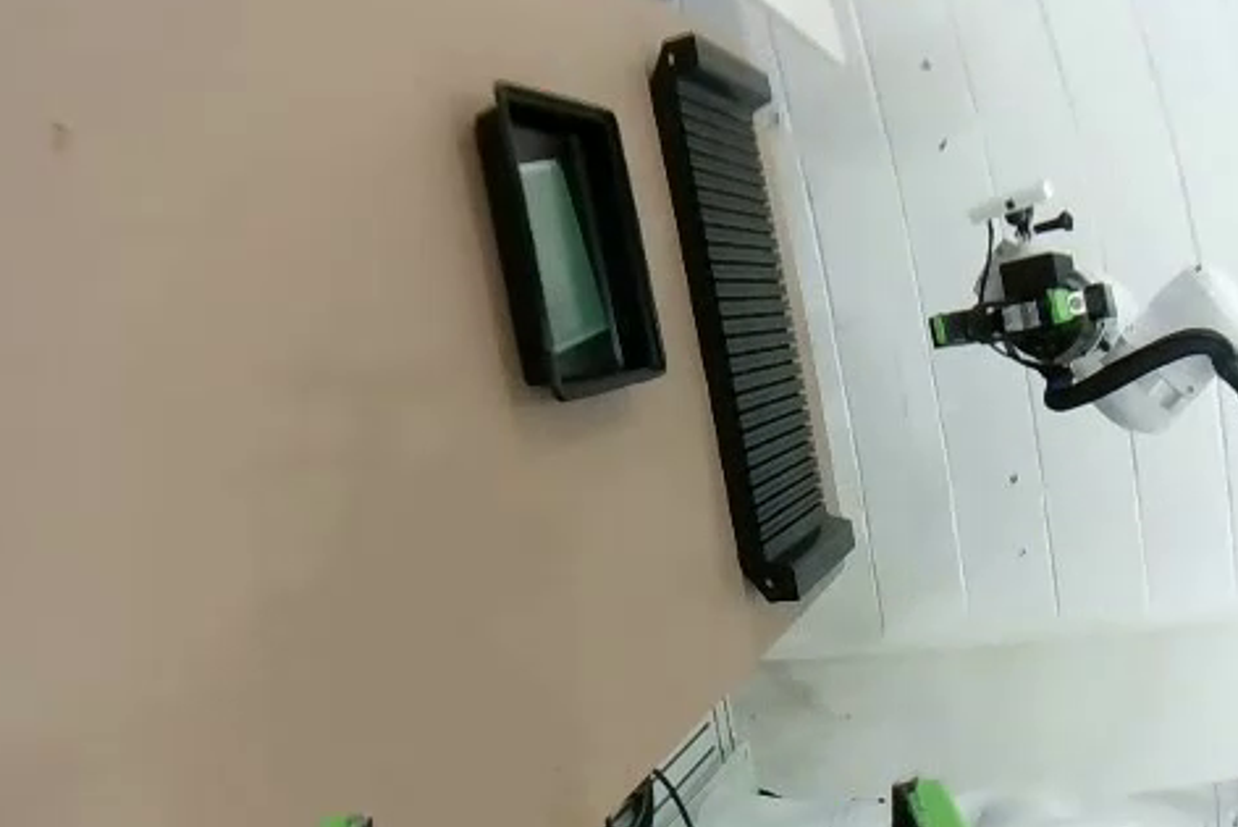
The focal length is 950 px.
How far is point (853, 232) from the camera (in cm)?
187.0
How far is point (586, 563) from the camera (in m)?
0.577
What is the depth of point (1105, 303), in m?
0.722
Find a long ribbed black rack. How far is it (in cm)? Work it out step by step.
Pixel: (754, 318)
Opposite edges: (700, 39), (805, 596)
Apparent span = √((805 - 700)² + (596 - 39)²) = 567 px
Actual span ≈ 47.0 cm
Depth = focal length × actual span / apparent span = 950 × 47.0 / 567 = 78.7 cm
